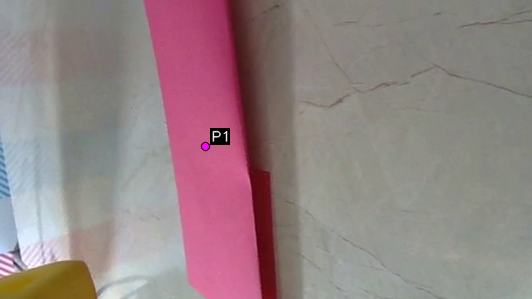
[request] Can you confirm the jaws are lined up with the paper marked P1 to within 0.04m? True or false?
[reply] false
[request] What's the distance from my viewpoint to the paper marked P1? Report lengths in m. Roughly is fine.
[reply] roughly 0.25m
